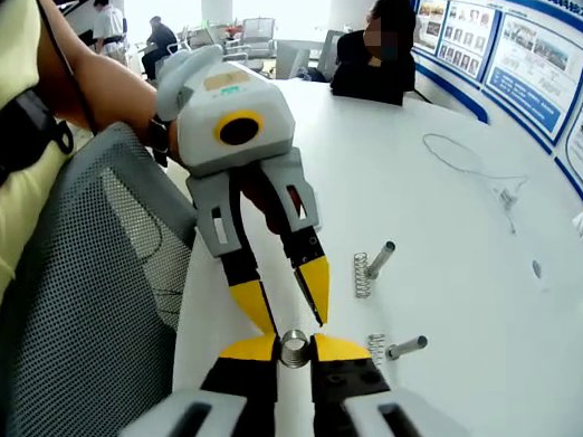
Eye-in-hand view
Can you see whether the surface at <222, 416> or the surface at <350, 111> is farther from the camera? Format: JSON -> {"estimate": "surface at <350, 111>"}
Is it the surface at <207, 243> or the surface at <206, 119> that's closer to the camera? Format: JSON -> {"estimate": "surface at <206, 119>"}
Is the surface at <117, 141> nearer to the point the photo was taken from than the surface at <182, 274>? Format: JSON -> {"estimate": true}
